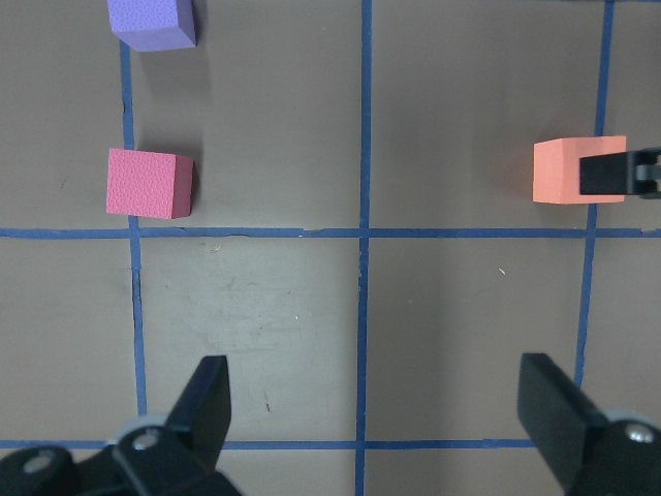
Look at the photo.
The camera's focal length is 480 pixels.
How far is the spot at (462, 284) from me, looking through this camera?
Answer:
51.9 cm.
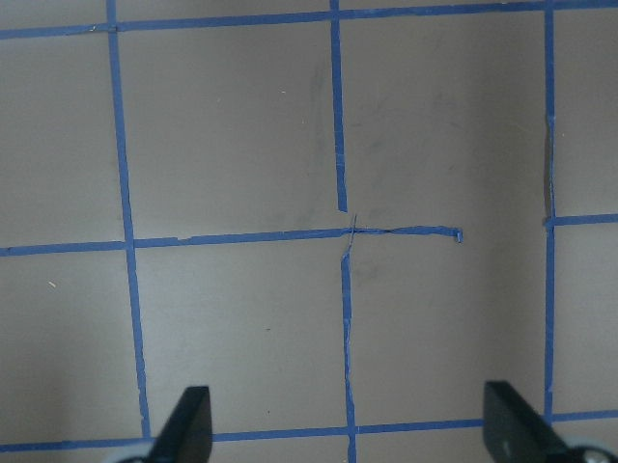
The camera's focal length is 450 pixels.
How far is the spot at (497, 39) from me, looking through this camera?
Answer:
48.3 cm.
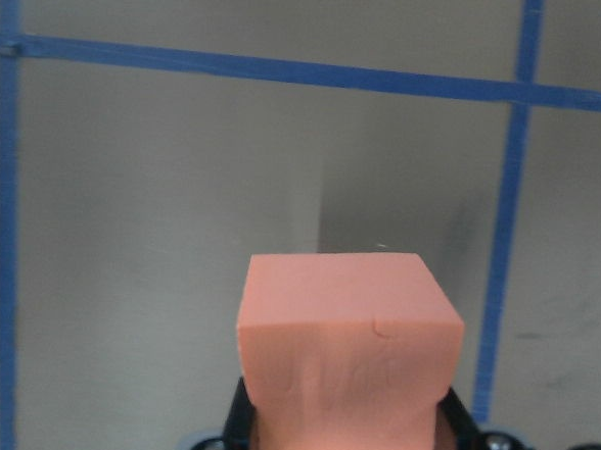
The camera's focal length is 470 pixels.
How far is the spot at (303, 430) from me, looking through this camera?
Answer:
12.7 cm.
